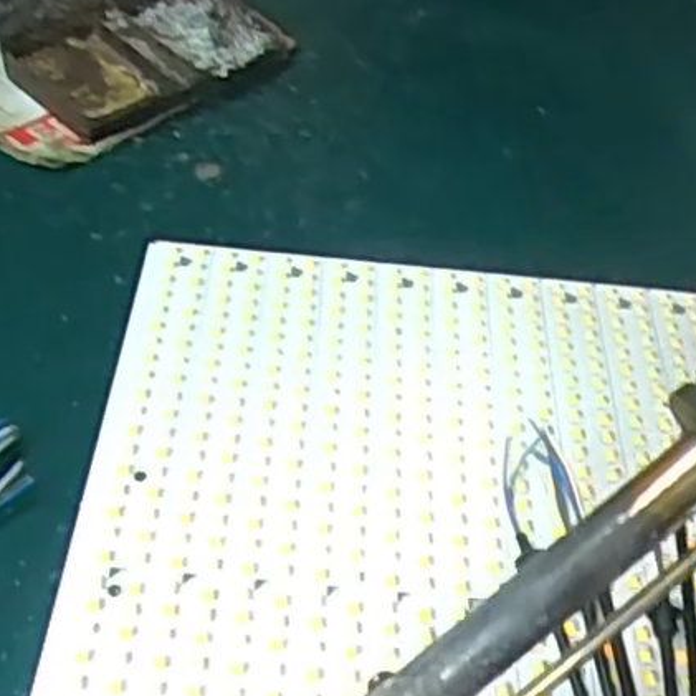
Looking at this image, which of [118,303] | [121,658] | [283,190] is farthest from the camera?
[283,190]

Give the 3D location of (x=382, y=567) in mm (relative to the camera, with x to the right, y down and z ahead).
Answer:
(9, 57, 266)

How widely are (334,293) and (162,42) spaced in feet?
0.643

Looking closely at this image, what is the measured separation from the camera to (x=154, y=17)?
1.574 feet

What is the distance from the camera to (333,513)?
0.276 metres

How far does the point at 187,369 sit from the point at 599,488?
0.124 m

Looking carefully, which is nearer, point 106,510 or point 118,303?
point 106,510

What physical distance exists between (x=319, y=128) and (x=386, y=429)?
200mm

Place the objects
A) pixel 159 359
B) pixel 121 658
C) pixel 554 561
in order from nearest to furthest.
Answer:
pixel 554 561 → pixel 121 658 → pixel 159 359

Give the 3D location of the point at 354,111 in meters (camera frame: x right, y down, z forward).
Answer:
(0.003, -0.106, 0.469)

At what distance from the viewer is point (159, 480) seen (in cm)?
27.8

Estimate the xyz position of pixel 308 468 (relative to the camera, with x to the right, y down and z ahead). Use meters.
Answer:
(-0.011, 0.033, 0.286)

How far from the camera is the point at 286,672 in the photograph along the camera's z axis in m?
0.243

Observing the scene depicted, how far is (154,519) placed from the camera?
0.269 metres

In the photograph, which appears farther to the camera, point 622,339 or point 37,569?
point 622,339

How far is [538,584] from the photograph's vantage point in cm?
19.5

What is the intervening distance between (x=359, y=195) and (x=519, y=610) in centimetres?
26.0

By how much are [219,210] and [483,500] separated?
184 millimetres

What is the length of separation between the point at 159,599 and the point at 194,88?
261mm

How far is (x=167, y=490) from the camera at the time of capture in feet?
0.905

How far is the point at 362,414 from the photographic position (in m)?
0.300

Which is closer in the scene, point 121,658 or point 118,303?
point 121,658

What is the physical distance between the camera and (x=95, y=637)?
0.801 ft
